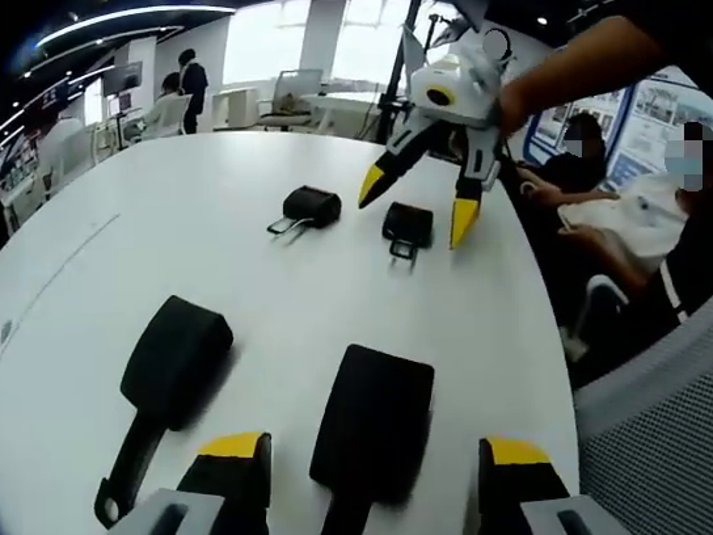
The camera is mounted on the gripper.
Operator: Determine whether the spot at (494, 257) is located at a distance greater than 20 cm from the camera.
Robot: Yes.
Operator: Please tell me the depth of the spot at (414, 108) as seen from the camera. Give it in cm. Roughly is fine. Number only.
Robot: 29
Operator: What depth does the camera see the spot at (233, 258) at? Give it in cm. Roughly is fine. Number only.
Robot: 23
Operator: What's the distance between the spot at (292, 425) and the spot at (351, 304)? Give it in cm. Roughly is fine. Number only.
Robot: 10
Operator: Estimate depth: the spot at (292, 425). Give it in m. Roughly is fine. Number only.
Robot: 0.13
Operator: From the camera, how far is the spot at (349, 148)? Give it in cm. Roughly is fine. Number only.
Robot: 54
